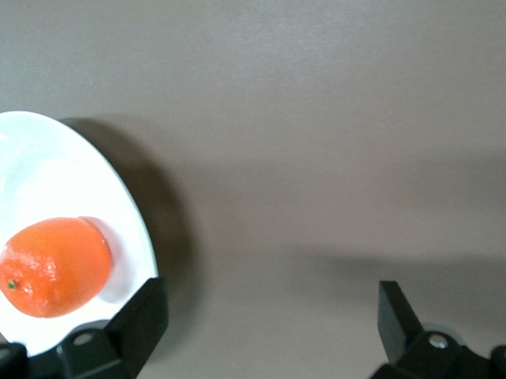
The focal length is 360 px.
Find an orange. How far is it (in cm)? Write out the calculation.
Location: (57, 262)
Edges: (32, 224), (75, 309)
Size in the image = √((75 − 32)² + (309 − 224)²) = 95 px
Actual size ≈ 7.1 cm
Depth = focal length × actual size ÷ size in the image = 360 × 7.1 ÷ 95 = 26.9 cm
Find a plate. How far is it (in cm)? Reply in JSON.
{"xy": [54, 175], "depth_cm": 29.6}
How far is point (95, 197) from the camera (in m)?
0.288
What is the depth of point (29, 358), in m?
0.105
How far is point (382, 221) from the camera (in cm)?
22.2
